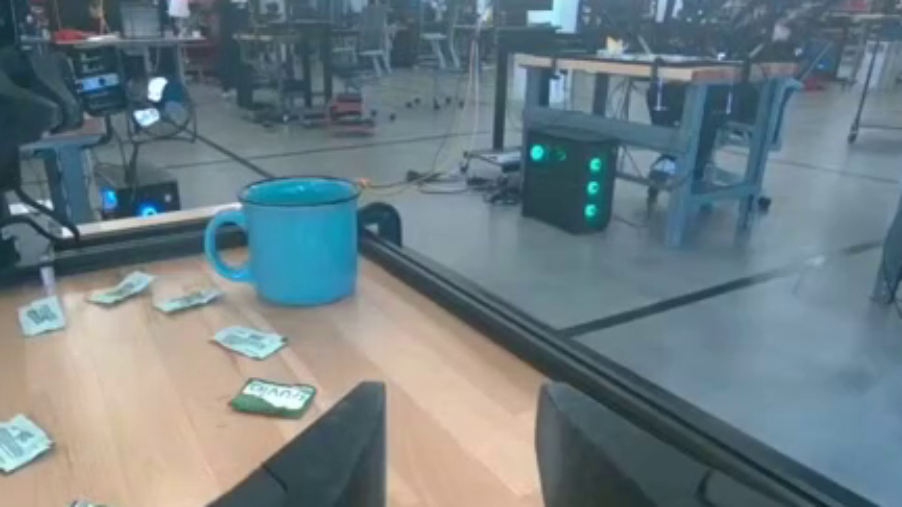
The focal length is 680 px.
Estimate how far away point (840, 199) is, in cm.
393.7
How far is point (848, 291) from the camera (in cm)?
288.1
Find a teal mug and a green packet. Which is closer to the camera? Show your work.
Teal mug: at (295, 215), depth: about 58.5 cm
Green packet: at (270, 399), depth: about 46.5 cm
Comparison: 46.5 < 58.5
Closer to the camera: green packet
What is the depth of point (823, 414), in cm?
204.6
